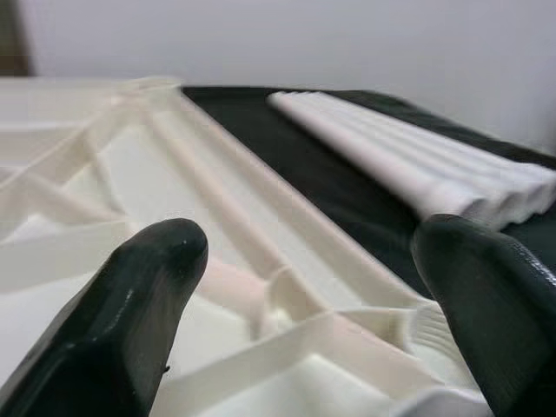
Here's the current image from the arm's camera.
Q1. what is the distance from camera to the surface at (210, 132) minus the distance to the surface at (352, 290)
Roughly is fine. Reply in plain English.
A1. The distance from the camera to the surface at (210, 132) exceeds that to the surface at (352, 290) by 17 centimetres.

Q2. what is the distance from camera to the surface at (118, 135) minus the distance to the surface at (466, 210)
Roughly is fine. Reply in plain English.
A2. The distance from the camera to the surface at (118, 135) exceeds that to the surface at (466, 210) by 10 centimetres.

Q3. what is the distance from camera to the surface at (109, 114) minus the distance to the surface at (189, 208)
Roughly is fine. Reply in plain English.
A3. The distance from the camera to the surface at (109, 114) exceeds that to the surface at (189, 208) by 13 centimetres.

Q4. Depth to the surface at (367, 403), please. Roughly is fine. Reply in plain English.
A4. The z-distance from the camera to the surface at (367, 403) is 14 centimetres.

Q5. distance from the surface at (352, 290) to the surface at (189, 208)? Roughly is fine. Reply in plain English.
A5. The distance separating the surface at (352, 290) and the surface at (189, 208) is roughly 13 centimetres.

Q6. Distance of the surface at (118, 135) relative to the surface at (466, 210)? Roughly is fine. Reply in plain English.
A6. The straight-line distance between the surface at (466, 210) and the surface at (118, 135) is 34 centimetres.

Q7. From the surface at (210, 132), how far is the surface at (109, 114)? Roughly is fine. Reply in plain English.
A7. The estimated distance from the surface at (109, 114) to the surface at (210, 132) is 12 centimetres.

